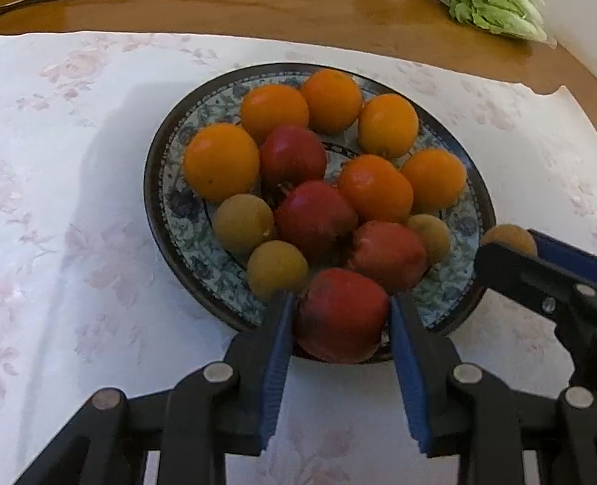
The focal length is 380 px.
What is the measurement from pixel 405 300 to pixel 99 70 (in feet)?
0.778

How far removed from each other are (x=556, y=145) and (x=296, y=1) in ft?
0.959

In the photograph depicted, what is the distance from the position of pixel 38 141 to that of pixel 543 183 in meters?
0.340

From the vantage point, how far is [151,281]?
0.488 feet

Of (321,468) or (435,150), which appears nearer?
(321,468)

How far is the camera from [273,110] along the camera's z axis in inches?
6.68

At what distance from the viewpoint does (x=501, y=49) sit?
0.383 meters

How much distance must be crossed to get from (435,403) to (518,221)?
184mm

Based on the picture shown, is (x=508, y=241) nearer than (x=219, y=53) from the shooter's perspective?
Yes

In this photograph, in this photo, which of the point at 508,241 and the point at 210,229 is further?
the point at 210,229

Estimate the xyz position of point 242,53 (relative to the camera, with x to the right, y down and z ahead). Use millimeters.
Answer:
(-45, -140, 254)

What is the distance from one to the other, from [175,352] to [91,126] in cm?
13.5

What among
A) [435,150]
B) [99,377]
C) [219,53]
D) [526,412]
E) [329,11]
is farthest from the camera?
[329,11]

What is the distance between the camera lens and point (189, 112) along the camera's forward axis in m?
0.179

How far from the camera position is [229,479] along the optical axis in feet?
0.384

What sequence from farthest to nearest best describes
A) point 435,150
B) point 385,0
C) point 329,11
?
point 385,0, point 329,11, point 435,150

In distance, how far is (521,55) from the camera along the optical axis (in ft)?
1.288

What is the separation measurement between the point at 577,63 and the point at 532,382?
2.035ft

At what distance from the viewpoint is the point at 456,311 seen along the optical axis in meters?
0.152

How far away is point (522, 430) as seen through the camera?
0.064m

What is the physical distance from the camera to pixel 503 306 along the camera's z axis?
0.585 ft

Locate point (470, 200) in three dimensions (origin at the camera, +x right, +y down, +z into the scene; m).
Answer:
(0.095, -0.022, 0.192)

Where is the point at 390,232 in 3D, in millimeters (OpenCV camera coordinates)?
(36, -4, 144)
